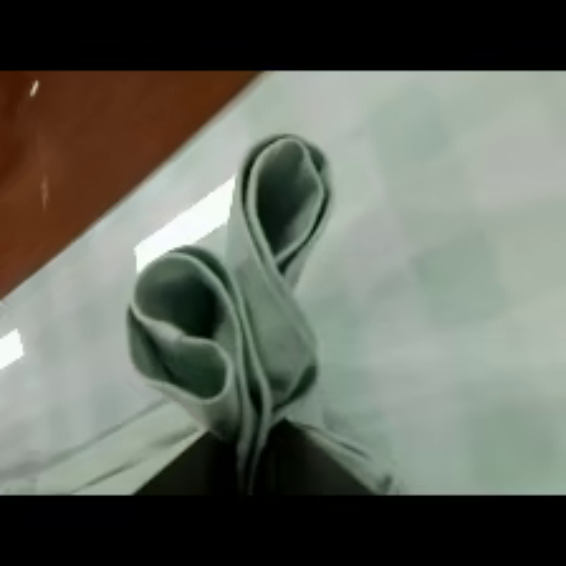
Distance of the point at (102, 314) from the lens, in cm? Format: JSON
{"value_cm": 47.8}
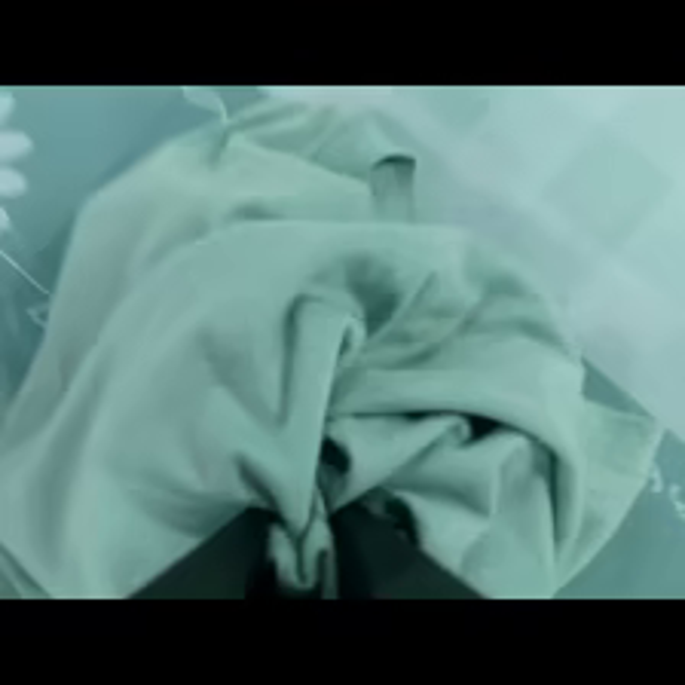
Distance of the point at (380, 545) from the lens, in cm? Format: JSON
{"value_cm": 15.8}
